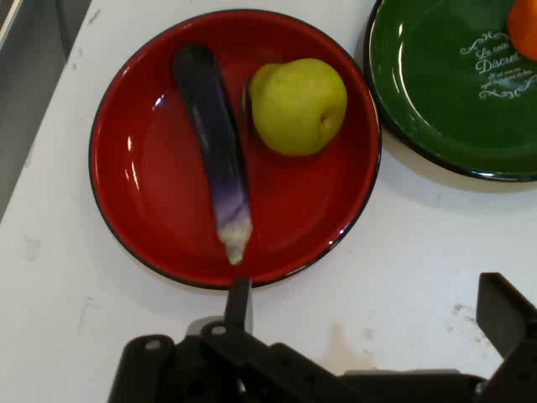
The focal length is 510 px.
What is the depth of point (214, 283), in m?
0.389
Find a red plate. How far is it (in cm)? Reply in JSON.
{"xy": [150, 210], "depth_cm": 44.3}
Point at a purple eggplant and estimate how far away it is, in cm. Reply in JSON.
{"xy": [213, 150], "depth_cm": 41.4}
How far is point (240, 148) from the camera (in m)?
0.420
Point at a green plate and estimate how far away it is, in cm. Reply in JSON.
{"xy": [436, 93], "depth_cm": 43.4}
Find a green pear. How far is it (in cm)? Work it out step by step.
Pixel: (299, 105)
Edge pixels: (252, 116), (347, 99)
Apparent size = √((347 - 252)² + (116 - 99)²) = 97 px
Real size ≈ 7.6 cm
Depth = focal length · real size / apparent size = 510 · 7.6 / 97 = 40.0 cm
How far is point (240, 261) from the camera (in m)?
0.415
